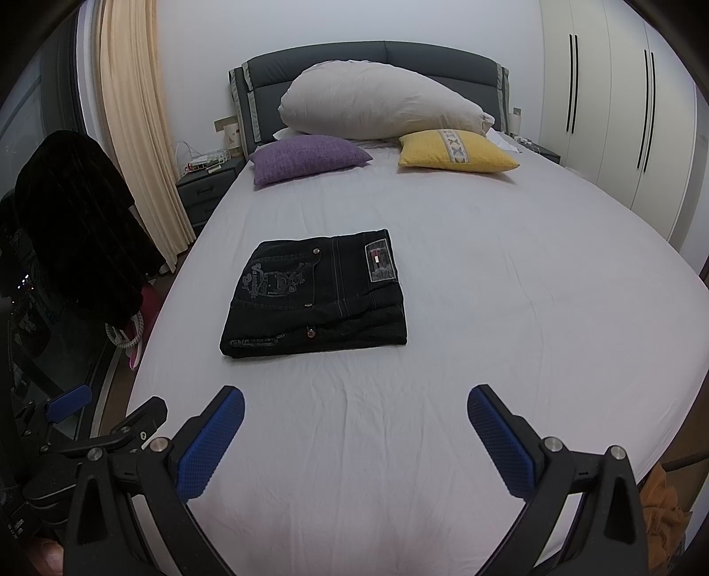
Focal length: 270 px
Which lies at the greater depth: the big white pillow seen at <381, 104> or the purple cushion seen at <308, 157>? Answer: big white pillow
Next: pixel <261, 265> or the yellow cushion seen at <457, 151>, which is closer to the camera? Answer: pixel <261, 265>
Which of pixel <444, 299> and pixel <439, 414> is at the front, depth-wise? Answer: pixel <439, 414>
